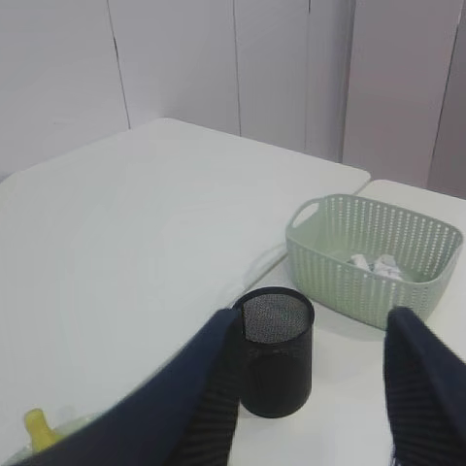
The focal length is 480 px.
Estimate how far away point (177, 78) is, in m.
1.226
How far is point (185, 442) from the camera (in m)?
0.071
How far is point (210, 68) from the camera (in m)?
1.313
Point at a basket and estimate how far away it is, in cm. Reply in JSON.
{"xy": [348, 225], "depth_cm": 71.3}
